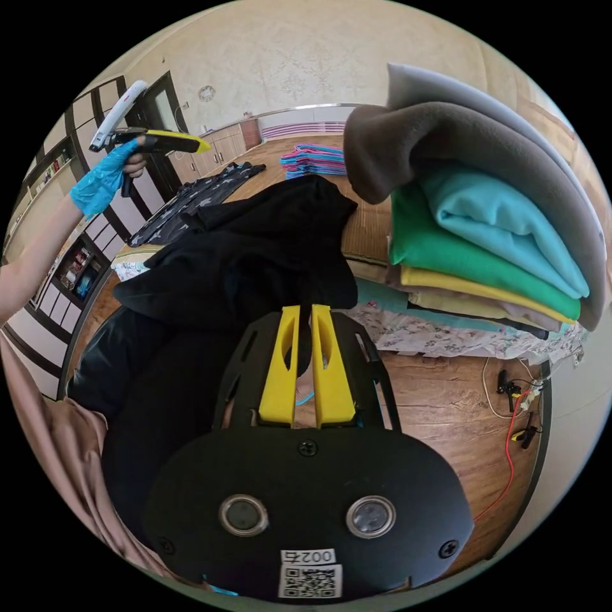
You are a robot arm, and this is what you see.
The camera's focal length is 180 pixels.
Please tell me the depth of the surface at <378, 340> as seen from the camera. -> 17.0 in
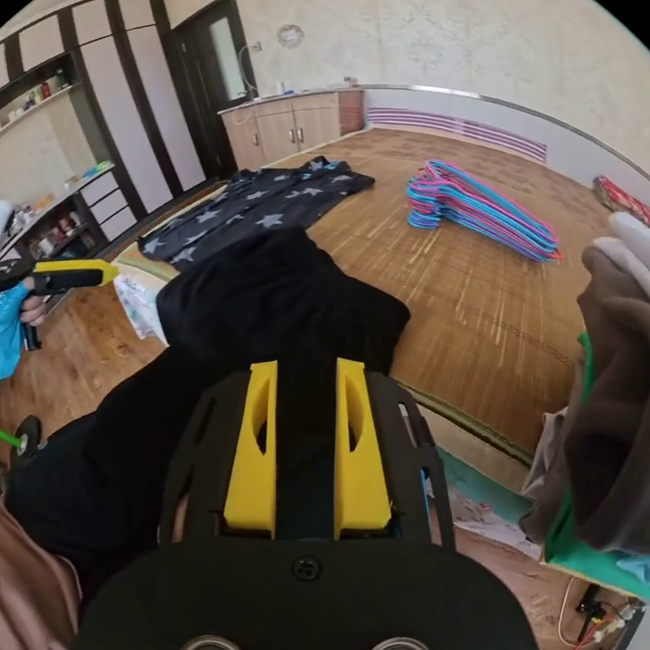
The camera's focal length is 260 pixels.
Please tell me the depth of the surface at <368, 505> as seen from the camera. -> 2.2 in
